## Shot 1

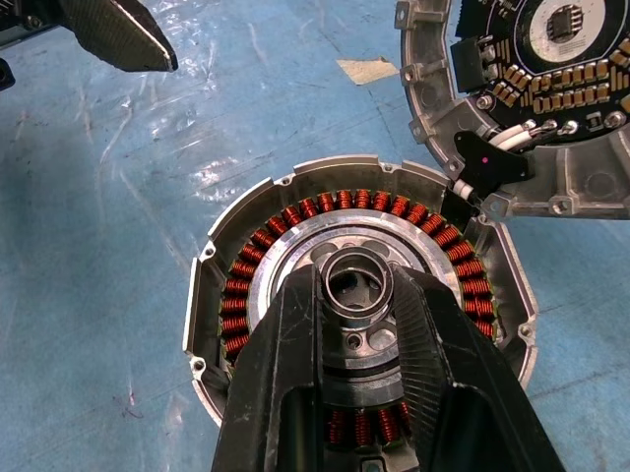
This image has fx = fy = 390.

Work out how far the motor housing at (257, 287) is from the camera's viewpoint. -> 11.3cm or so.
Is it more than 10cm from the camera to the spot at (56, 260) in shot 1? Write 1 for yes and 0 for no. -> 1
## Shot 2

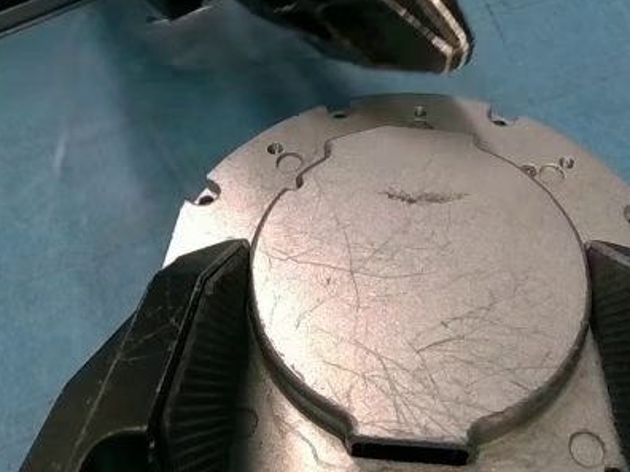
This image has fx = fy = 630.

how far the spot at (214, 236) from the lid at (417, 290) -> The distance is about 3.6cm.
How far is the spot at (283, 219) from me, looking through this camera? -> Around 10.4cm.
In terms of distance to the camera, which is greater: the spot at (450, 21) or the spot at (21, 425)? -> The spot at (21, 425) is more distant.
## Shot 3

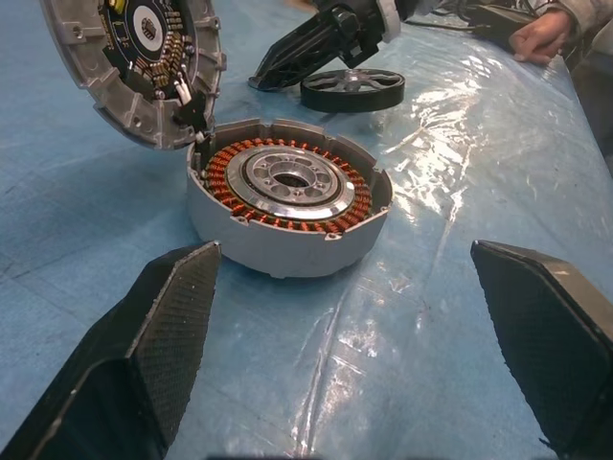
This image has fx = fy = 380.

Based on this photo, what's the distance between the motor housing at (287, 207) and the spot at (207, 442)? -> Best guess: 8.8cm.
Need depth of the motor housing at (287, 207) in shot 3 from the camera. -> 15.5cm, roughly.
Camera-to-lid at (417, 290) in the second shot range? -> I'd say 9.5cm.
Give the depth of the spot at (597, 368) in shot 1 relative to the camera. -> Estimated at 12.1cm.
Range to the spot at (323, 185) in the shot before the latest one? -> 10.8cm.
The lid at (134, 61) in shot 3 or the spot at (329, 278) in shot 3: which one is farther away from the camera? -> The more distant is the spot at (329, 278) in shot 3.
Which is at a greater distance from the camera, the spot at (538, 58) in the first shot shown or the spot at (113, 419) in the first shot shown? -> The spot at (113, 419) in the first shot shown sits farther back.
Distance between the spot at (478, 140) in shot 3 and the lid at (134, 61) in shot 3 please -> Somewhere around 29.5cm.
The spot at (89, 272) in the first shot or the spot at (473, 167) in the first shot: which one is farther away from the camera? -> The spot at (89, 272) in the first shot.
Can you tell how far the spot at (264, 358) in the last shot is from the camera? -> It's about 13.7cm away.
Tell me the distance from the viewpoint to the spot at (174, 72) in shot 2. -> About 19.9cm from the camera.
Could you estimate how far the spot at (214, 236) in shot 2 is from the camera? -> 10.8cm, roughly.
